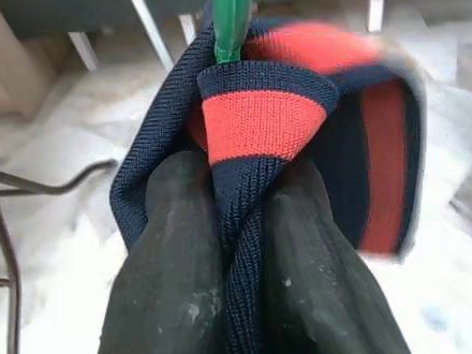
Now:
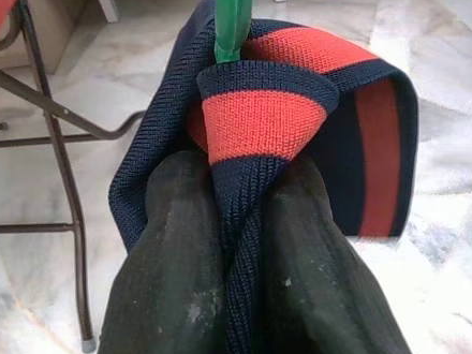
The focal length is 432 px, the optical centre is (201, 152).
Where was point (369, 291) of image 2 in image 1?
on the gripper
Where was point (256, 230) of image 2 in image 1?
on the gripper
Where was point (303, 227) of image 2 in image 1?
on the gripper
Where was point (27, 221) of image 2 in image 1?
out of view
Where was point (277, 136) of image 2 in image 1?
moved
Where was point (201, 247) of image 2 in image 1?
on the gripper
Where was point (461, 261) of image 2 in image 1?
hidden
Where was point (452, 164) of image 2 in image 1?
hidden
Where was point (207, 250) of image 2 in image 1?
on the gripper
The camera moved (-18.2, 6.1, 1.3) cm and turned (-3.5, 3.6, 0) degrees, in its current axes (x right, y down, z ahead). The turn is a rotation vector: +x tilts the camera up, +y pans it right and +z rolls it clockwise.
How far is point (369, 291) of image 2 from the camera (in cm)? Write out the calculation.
In image 1: it moves with the camera, so can't triangulate
Estimated depth: about 6.0 cm
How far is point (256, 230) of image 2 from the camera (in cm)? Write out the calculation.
In image 1: it moves with the camera, so can't triangulate
Estimated depth: about 7.0 cm
